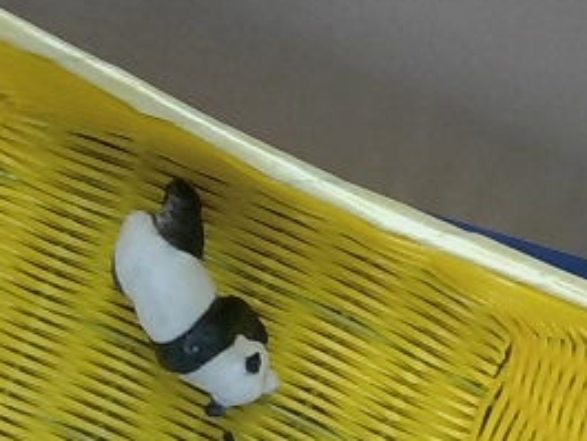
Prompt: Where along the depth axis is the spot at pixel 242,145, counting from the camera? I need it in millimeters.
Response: About 327 mm.

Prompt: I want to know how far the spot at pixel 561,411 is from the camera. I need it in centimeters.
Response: 36.0 cm.

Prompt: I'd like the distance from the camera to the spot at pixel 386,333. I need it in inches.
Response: Looks like 15.8 in.

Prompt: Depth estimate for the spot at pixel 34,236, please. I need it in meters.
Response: I'd say 0.404 m.

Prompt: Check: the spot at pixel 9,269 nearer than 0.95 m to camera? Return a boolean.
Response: true

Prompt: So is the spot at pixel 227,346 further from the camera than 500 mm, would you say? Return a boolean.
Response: false

